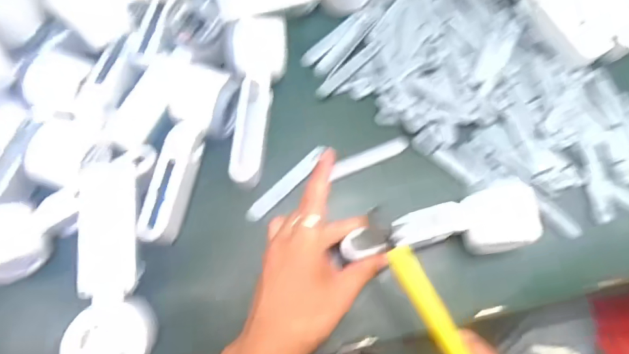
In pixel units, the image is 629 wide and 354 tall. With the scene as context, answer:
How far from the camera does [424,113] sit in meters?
0.433

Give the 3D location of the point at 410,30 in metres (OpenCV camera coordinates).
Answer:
(0.104, -0.157, 0.469)

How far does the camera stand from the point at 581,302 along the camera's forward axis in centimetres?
57.3

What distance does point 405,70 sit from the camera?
453 millimetres

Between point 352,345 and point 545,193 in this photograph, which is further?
point 545,193

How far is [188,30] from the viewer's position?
0.428m

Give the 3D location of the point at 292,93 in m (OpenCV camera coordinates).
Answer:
(-0.023, -0.086, 0.449)

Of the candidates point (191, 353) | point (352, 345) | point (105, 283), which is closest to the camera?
point (105, 283)

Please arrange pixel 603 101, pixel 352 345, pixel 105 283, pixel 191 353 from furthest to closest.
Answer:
pixel 603 101
pixel 191 353
pixel 352 345
pixel 105 283

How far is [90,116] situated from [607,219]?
50.0 cm

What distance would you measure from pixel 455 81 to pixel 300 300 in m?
0.273

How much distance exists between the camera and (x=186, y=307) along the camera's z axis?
41.2 centimetres

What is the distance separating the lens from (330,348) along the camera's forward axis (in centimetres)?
38.0

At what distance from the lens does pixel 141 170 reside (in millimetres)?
371

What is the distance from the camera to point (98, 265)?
0.339 metres

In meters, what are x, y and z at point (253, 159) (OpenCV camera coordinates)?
(-0.056, -0.016, 0.397)

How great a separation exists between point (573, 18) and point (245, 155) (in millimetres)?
368

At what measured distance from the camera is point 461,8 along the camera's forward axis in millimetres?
479

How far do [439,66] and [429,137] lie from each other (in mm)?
82

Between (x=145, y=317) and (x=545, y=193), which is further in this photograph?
(x=545, y=193)

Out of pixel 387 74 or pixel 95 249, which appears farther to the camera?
pixel 387 74

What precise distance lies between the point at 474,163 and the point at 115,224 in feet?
1.087

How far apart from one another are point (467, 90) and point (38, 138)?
15.94 inches
